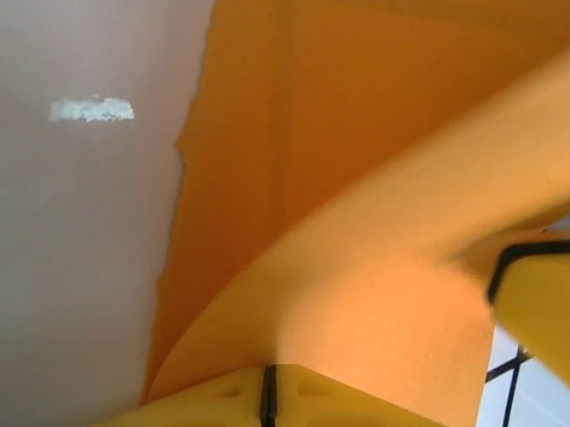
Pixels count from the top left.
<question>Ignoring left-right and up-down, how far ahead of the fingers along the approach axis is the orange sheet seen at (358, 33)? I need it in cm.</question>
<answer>approximately 2.2 cm</answer>
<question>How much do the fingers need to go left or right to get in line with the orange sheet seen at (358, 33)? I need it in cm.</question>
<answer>right: 1.6 cm</answer>
